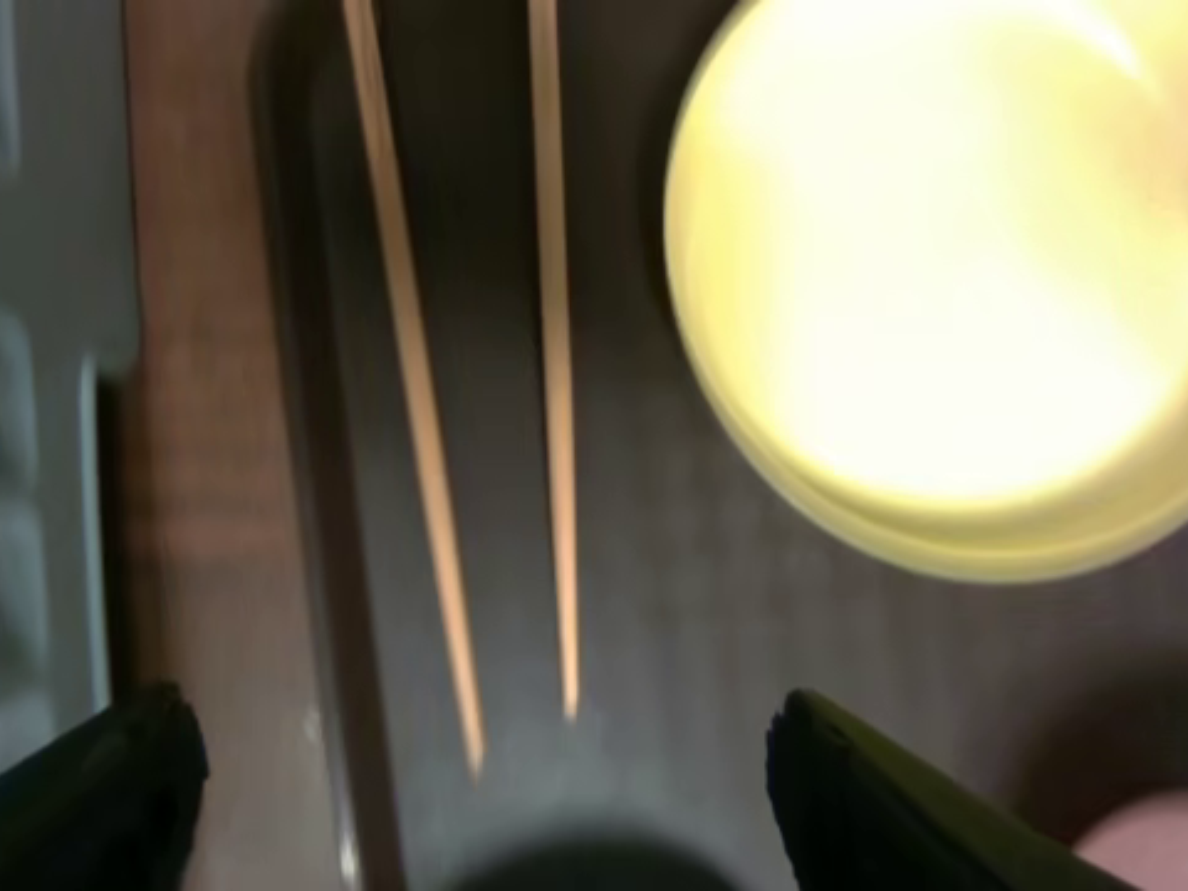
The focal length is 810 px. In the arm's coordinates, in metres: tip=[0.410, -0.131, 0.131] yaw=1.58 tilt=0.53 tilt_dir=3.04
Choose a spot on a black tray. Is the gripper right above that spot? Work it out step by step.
Black tray: at (1067, 689)
Spot straight below the gripper: (448, 599)
Offset right in the image ≈ 0.185 m
Offset up in the image ≈ -0.027 m
Image right, in the arm's axes = (cos(yaw), sin(yaw)) = (cos(1.58), sin(1.58)) = (-0.009, 1.000)
Image up, in the arm's axes = (-sin(yaw), cos(yaw)) = (-1.000, -0.009)
Move = offset right × image right + offset up × image up = 0.185 × (-0.009, 1.000) + (-0.027) × (-1.000, -0.009) = (0.025, 0.185) m
Target = tip + move = (0.410, -0.131) + (0.025, 0.185) = (0.435, 0.054) m
Distance to move = √(0.025² + 0.185²) = 0.187 m
Lined up (within 0.02 m)? 0.187 ≥ 0.02, so no
